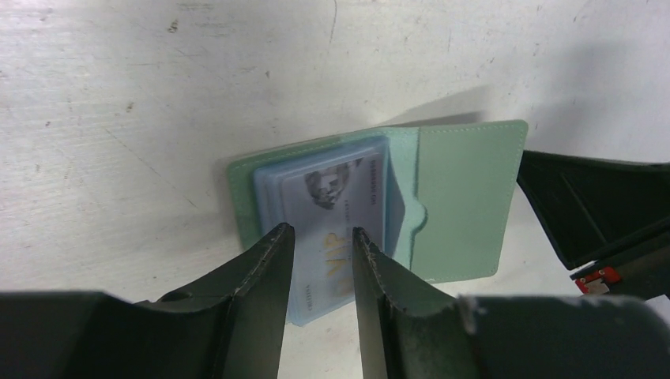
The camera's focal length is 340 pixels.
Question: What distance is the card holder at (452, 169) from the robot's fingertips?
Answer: Approximately 8.3 cm.

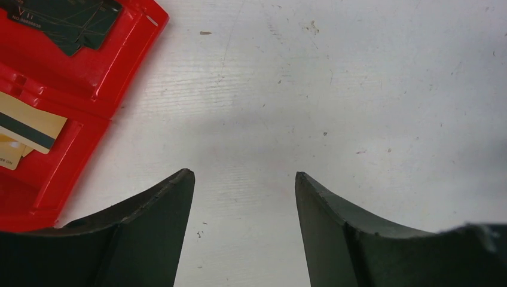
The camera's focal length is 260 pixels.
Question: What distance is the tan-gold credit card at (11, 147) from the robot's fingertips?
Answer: Approximately 27.5 cm.

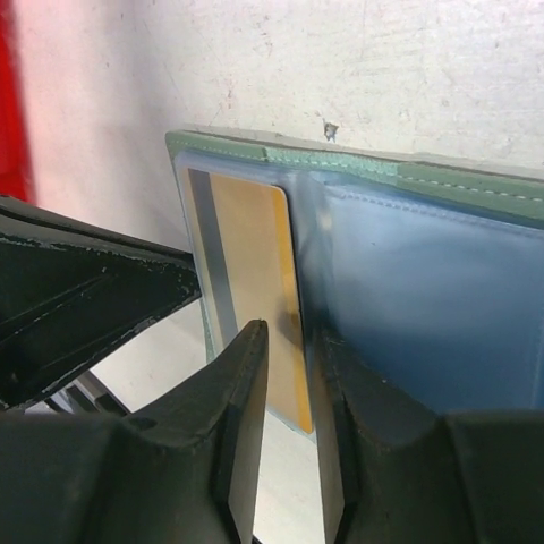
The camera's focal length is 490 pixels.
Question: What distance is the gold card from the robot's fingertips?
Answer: Approximately 4.0 cm.

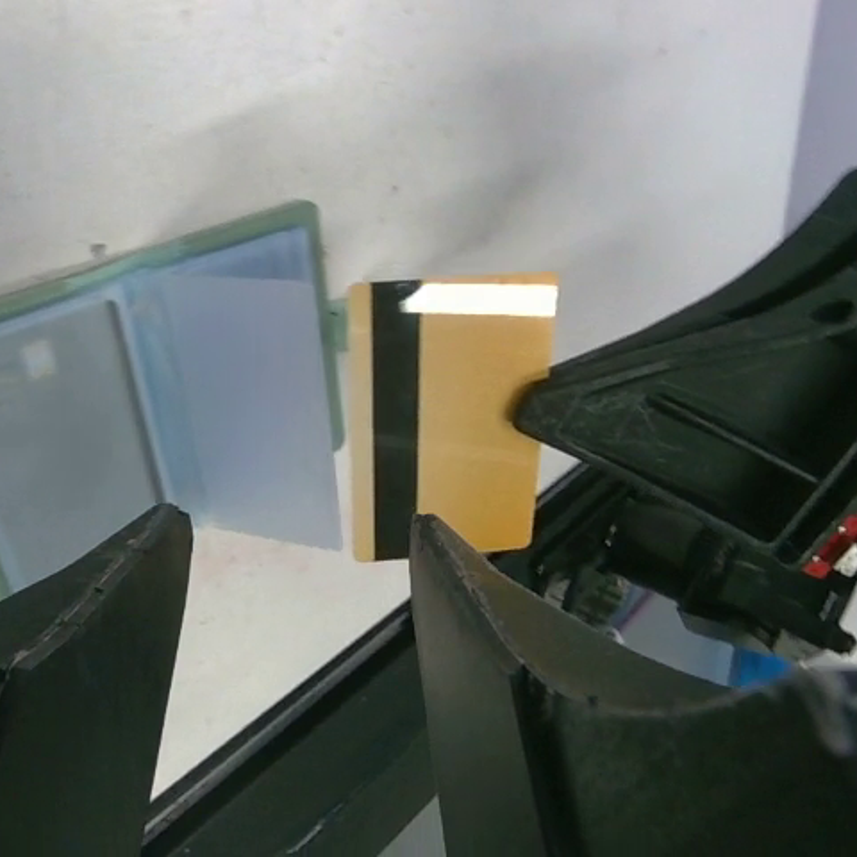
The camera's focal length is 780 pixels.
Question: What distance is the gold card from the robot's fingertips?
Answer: Approximately 7.8 cm.

